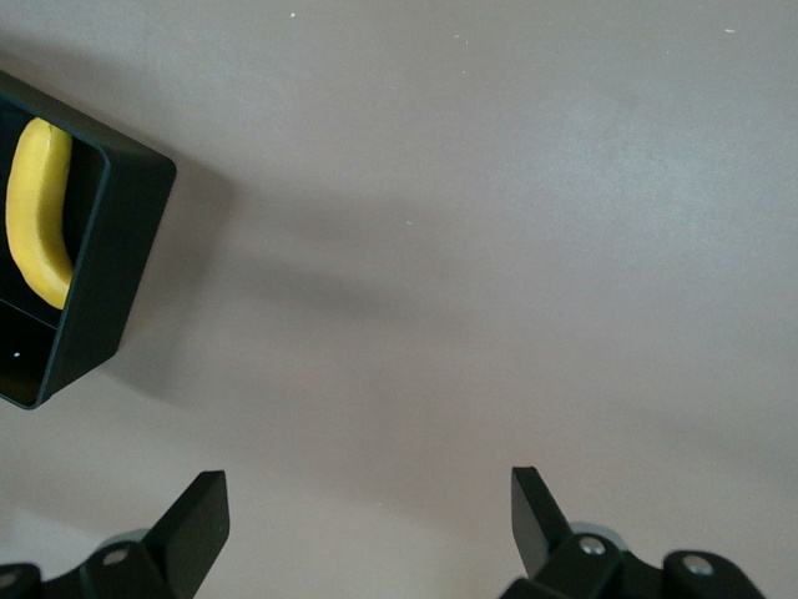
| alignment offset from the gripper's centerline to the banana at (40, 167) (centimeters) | 30 to the left / 14 up |
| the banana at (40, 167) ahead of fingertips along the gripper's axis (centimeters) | 27 |
